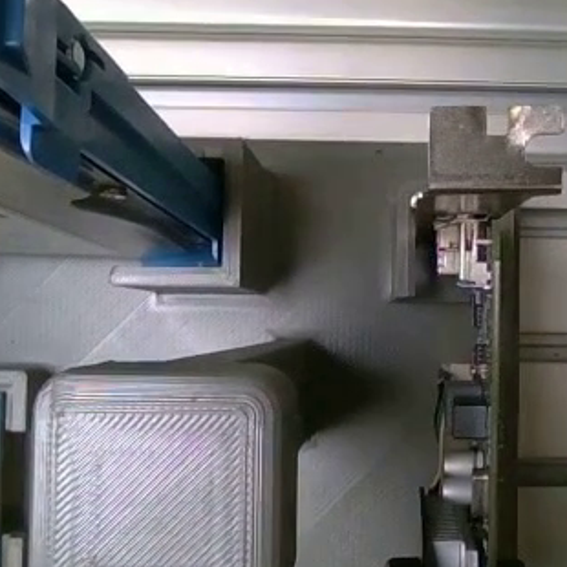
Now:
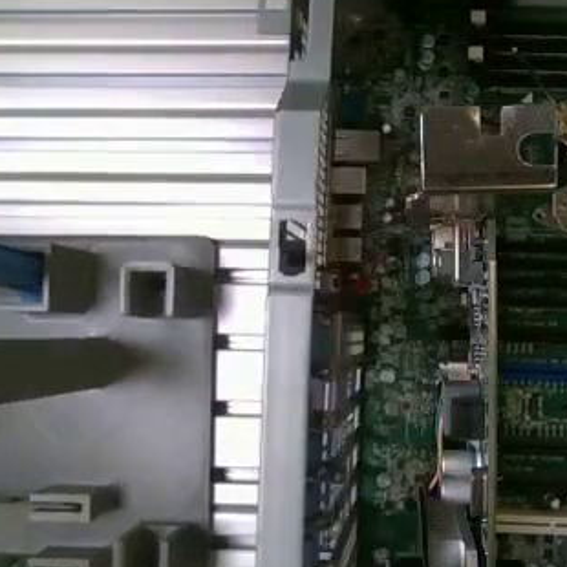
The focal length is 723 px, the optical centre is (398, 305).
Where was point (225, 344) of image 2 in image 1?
[533, 354]
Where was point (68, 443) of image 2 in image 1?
hidden
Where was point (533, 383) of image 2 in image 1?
out of view
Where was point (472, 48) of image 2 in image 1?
out of view
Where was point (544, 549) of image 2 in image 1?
out of view
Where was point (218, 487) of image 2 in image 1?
out of view
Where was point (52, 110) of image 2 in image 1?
out of view
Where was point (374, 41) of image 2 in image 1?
out of view
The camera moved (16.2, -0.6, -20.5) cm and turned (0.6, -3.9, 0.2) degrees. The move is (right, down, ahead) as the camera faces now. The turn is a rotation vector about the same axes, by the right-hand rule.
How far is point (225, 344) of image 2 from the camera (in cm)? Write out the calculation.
Same point in image 1: (533, 354)
Lens distortion: small
Corrected for the turn = (533, 354) rotated by (-0.6, 3.9, -0.2) degrees = (585, 362)
Parallax in x = 585 - 225 = 360 px
Pixels from centre = 585 - 398 = 187 px
Depth = (focal length * move right - pixels from centre * move ahead) / parallax = (723 * 16.2 - 187 * (-20.5)) / 360 = (11712.6 - (-3833.5)) / 360 = 15546.1 / 360 = 43.2 cm
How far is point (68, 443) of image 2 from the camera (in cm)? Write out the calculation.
Same point in image 1: hidden, so can't triangulate
Estimated depth: about 42.4 cm
